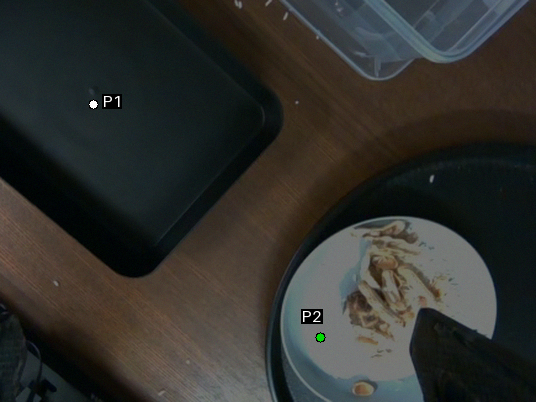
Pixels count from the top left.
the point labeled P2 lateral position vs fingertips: 9 centimeters right
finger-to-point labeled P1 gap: 28 centimeters
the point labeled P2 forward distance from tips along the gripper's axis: 20 centimeters
